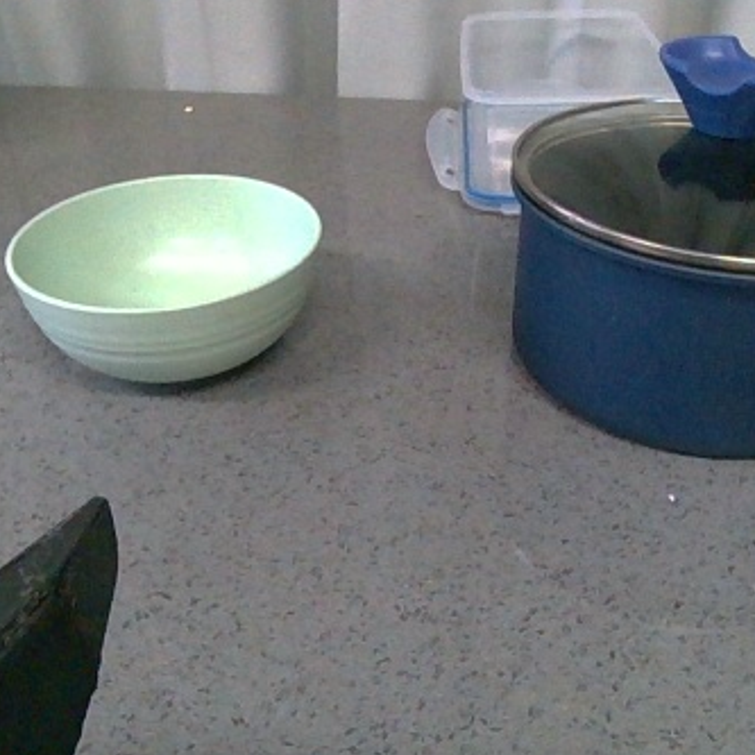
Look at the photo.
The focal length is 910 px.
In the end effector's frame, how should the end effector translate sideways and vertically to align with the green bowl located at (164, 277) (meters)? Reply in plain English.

To line the gripper up with the green bowl located at (164, 277) in its own frame, it should move 0.122 m to the left and 0.133 m down.

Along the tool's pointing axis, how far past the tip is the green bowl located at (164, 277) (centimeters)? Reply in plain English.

Measured along the approach axis, the fingertips are short of the green bowl located at (164, 277) by 31.7 cm.

